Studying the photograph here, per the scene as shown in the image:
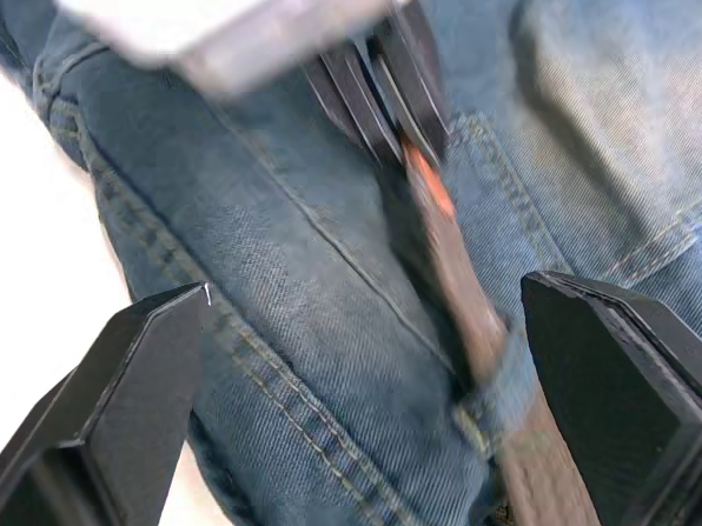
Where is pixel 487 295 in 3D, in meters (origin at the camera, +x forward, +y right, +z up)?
(0.159, 0.047, -0.011)

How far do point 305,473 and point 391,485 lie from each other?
0.084ft

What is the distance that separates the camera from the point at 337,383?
14.6 centimetres

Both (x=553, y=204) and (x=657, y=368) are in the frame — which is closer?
(x=657, y=368)

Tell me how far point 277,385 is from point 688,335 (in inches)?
4.25

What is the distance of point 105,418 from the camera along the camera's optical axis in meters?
0.06

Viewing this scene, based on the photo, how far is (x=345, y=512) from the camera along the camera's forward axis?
131 mm

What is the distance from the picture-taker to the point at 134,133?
0.576 feet

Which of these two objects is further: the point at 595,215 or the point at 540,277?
the point at 595,215

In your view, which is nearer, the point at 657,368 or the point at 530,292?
the point at 657,368

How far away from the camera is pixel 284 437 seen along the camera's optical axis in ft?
0.46

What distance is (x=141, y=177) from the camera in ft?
0.56

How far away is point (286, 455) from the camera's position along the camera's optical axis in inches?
5.44

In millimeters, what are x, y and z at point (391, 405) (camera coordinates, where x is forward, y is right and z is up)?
(145, 13, -45)

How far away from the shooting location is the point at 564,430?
0.281ft

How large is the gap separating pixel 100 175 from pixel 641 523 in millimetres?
190

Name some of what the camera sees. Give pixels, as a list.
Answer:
- belt [463,298]

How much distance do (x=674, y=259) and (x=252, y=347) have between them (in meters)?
0.16
